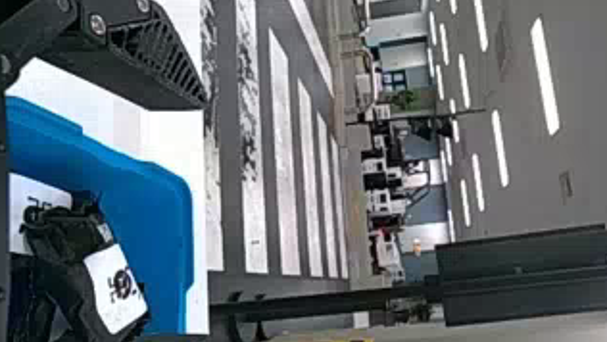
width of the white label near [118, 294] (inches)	1.4
